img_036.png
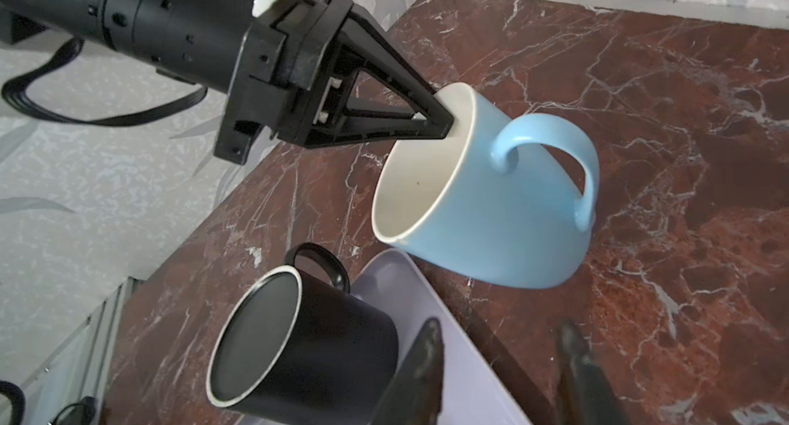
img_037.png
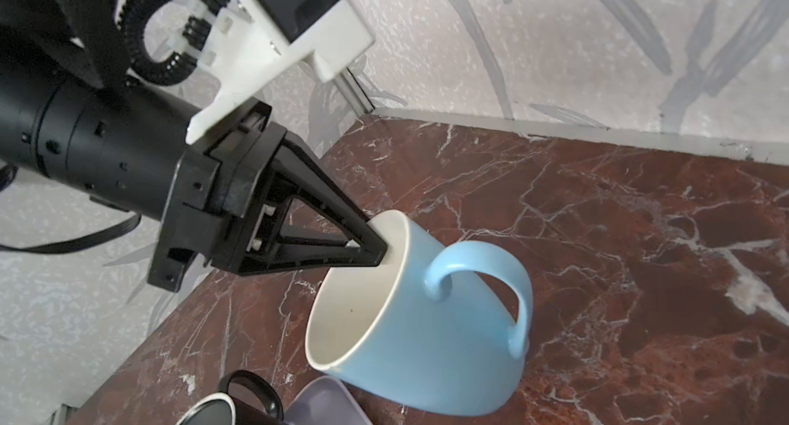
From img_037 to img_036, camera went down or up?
down
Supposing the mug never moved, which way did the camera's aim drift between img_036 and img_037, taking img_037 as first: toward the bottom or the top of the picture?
the bottom
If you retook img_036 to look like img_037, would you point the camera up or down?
up
